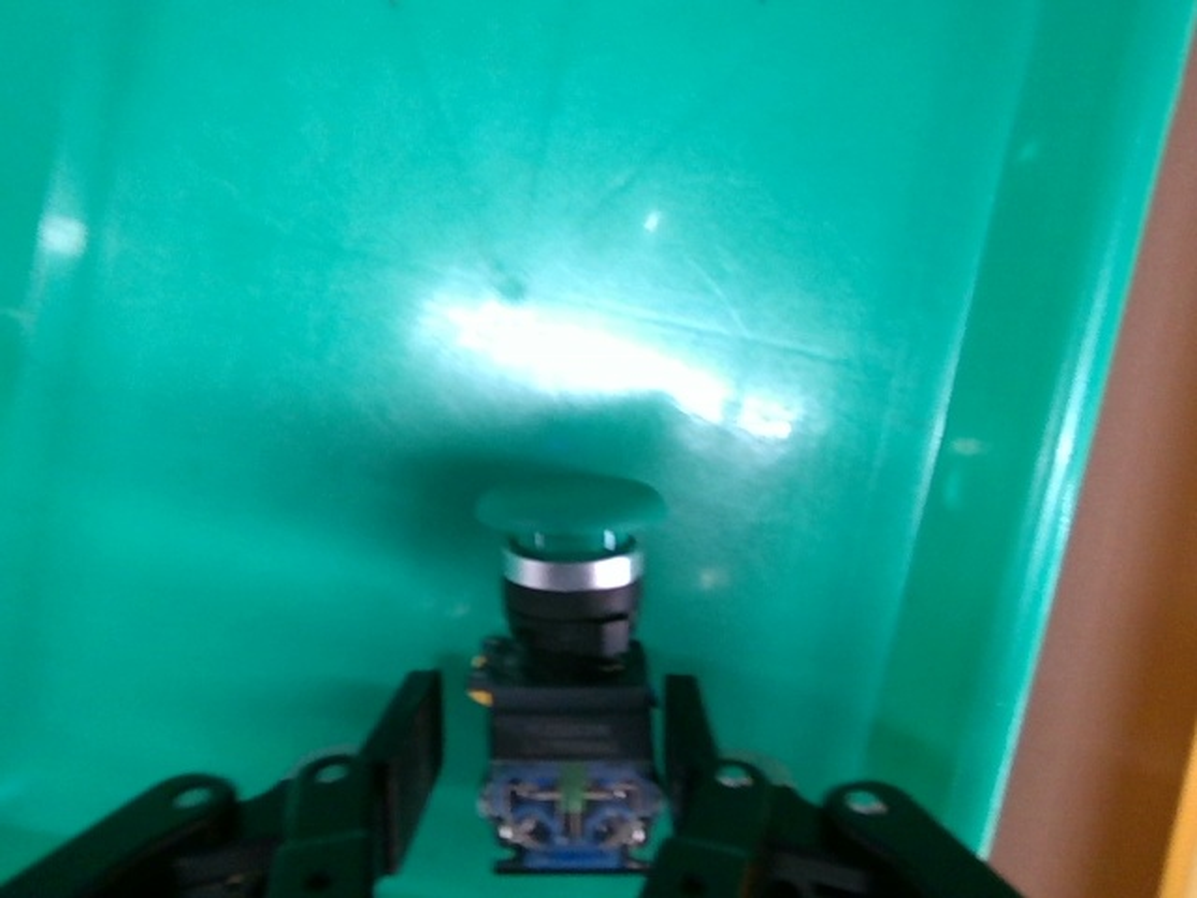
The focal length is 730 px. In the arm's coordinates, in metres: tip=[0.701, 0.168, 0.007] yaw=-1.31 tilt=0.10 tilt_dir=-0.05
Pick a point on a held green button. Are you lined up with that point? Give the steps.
Held green button: pixel (571, 616)
Where the gripper would land: (555, 715)
Offset right in the picture ≈ 0.004 m
Offset up in the picture ≈ 0.027 m
Picture right, in the arm's axes = (cos(yaw), sin(yaw)) = (cos(-1.31), sin(-1.31)) = (0.258, -0.966)
Picture up, in the arm's axes = (-sin(yaw), cos(yaw)) = (0.966, 0.258)
Move = offset right × picture right + offset up × picture up = 0.004 × (0.258, -0.966) + 0.027 × (0.966, 0.258) = (0.027, 0.003) m
Goal = tip + move = (0.701, 0.168) + (0.027, 0.003) = (0.728, 0.171) m
Length of the move = √(0.027² + 0.003²) = 0.027 m
Lined up (within 0.02 m)? 0.027 ≥ 0.02, so no
